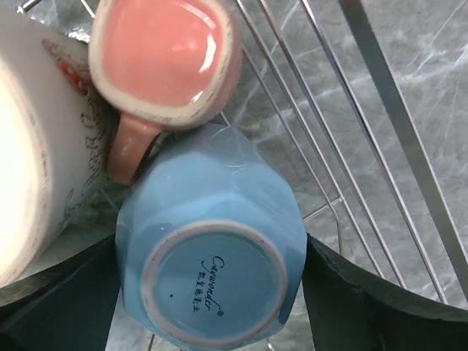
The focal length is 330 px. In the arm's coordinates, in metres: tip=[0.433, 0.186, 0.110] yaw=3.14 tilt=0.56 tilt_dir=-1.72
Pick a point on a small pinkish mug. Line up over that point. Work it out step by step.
Small pinkish mug: pixel (166, 57)
Where the gripper would land: (210, 242)
Gap right in the image ≈ -0.013 m
Gap up in the image ≈ 0.074 m
Image right, in the arm's axes = (cos(yaw), sin(yaw)) = (cos(3.14), sin(3.14)) = (-1.000, 0.002)
Image up, in the arm's axes = (-sin(yaw), cos(yaw)) = (-0.002, -1.000)
Move = gap right × image right + gap up × image up = -0.013 × (-1.000, 0.002) + 0.074 × (-0.002, -1.000) = (0.013, -0.074) m
Goal = tip + move = (0.433, 0.186) + (0.013, -0.074) = (0.446, 0.112) m
Length of the move = √(0.013² + (-0.074)²) = 0.075 m
Lined up before moving (within 0.02 m)? 0.075 ≥ 0.02, so no
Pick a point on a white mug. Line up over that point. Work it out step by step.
White mug: pixel (31, 127)
Where the gripper would land: (210, 242)
Gap right in the image ≈ -0.048 m
Gap up in the image ≈ 0.056 m
Image right, in the arm's axes = (cos(yaw), sin(yaw)) = (cos(3.14), sin(3.14)) = (-1.000, 0.002)
Image up, in the arm's axes = (-sin(yaw), cos(yaw)) = (-0.002, -1.000)
Move = gap right × image right + gap up × image up = -0.048 × (-1.000, 0.002) + 0.056 × (-0.002, -1.000) = (0.048, -0.056) m
Goal = tip + move = (0.433, 0.186) + (0.048, -0.056) = (0.481, 0.130) m
Length of the move = √(0.048² + (-0.056)²) = 0.074 m
Lined up before moving (within 0.02 m)? 0.074 ≥ 0.02, so no
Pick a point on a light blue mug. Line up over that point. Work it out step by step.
Light blue mug: pixel (211, 236)
Where the gripper would land: (210, 242)
Gap right in the image ≈ -0.001 m
Gap up in the image ≈ 0.022 m
Image right, in the arm's axes = (cos(yaw), sin(yaw)) = (cos(3.14), sin(3.14)) = (-1.000, 0.002)
Image up, in the arm's axes = (-sin(yaw), cos(yaw)) = (-0.002, -1.000)
Move = gap right × image right + gap up × image up = -0.001 × (-1.000, 0.002) + 0.022 × (-0.002, -1.000) = (0.001, -0.022) m
Goal = tip + move = (0.433, 0.186) + (0.001, -0.022) = (0.434, 0.164) m
Length of the move = √(0.001² + (-0.022)²) = 0.022 m
Lined up before moving (within 0.02 m)? 0.022 ≥ 0.02, so no
